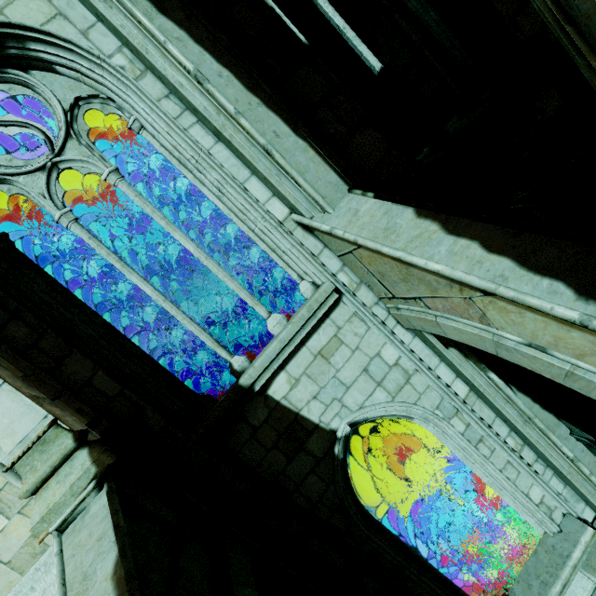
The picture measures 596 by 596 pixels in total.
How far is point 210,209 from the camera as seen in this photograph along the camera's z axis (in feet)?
33.0

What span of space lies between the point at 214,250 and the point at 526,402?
11781 millimetres

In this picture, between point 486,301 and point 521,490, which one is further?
point 521,490

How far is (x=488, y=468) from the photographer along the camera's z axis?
4949 millimetres

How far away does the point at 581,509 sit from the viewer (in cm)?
522

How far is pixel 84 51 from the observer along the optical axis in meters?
3.62

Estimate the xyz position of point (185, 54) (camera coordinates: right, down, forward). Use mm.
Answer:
(-1300, -2820, 3451)

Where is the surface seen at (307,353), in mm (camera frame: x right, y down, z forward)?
(142, 805, 4328)

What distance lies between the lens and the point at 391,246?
3061mm

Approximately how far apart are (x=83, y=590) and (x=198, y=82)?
512 cm

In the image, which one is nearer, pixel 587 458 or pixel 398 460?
pixel 587 458

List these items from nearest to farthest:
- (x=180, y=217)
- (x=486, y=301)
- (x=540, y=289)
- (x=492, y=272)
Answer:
(x=540, y=289) < (x=492, y=272) < (x=486, y=301) < (x=180, y=217)

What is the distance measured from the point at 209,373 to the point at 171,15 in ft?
23.2

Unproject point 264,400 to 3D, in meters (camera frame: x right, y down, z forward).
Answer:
(-0.46, 1.45, 4.19)

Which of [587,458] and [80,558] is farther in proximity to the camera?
[587,458]

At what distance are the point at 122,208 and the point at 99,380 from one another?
726 centimetres

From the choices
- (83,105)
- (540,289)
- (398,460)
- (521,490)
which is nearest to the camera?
(540,289)

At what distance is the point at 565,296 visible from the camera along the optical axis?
211 centimetres

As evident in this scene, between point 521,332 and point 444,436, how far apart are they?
2.93 m

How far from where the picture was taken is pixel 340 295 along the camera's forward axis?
4.45m

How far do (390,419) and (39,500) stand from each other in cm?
1278

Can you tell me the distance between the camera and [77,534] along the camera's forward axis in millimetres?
2812

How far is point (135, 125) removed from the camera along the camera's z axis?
406cm
